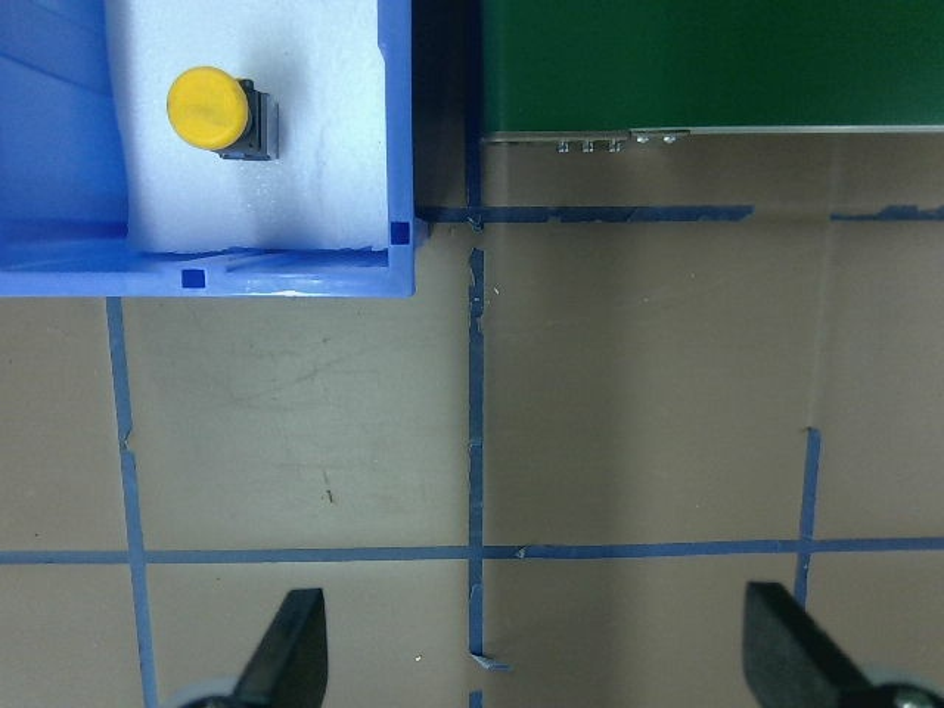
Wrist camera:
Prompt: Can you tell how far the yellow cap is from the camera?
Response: ~329 millimeters

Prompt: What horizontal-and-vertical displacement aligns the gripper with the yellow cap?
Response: 143 millimeters to the left; 158 millimeters up

